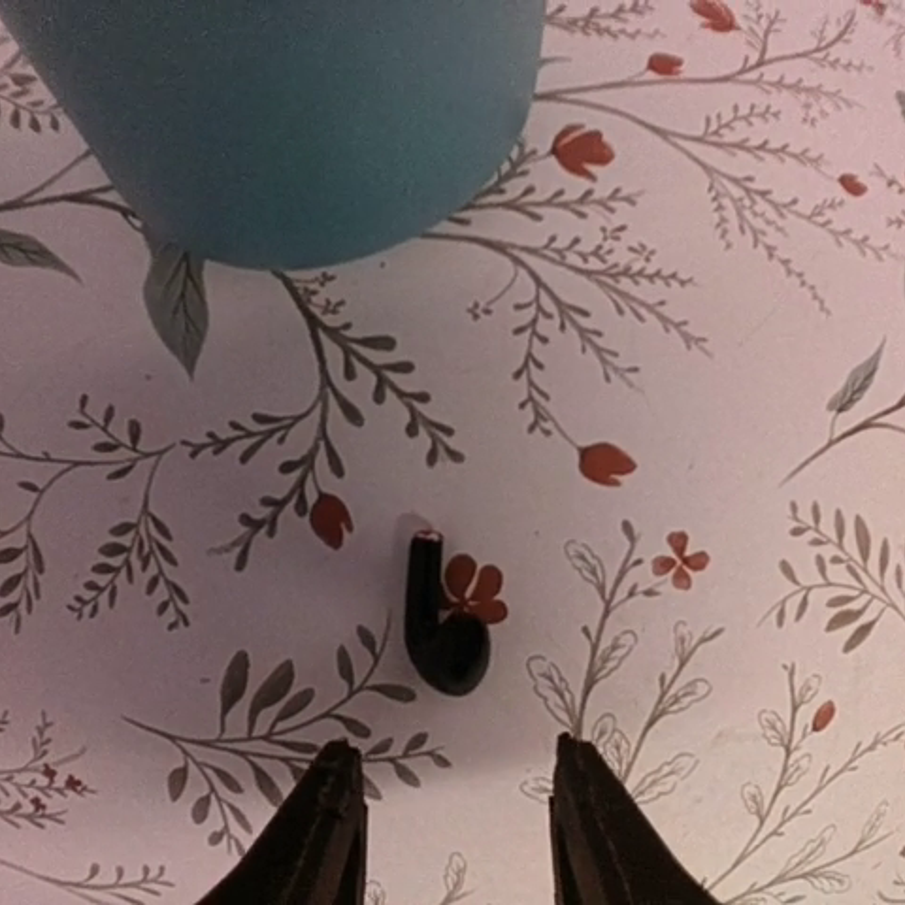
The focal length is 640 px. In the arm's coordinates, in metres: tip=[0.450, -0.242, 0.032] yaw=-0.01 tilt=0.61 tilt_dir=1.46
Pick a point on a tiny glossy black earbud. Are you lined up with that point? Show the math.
Tiny glossy black earbud: at (449, 649)
Going straight down, the gripper lands at: (450, 723)
Offset right in the image ~ 0.000 m
Offset up in the image ~ 0.015 m
Image right, in the arm's axes = (cos(yaw), sin(yaw)) = (cos(-0.01), sin(-0.01)) = (1.000, -0.010)
Image up, in the arm's axes = (-sin(yaw), cos(yaw)) = (0.010, 1.000)
Move = offset right * image right + offset up * image up = 0.000 * (1.000, -0.010) + 0.015 * (0.010, 1.000) = (0.000, 0.015) m
Target = tip + move = (0.450, -0.242) + (0.000, 0.015) = (0.450, -0.227) m
Distance to move = sqrt(0.000**2 + 0.015**2) = 0.015 m
Lined up (within 0.02 m)? 0.015 < 0.02, so yes
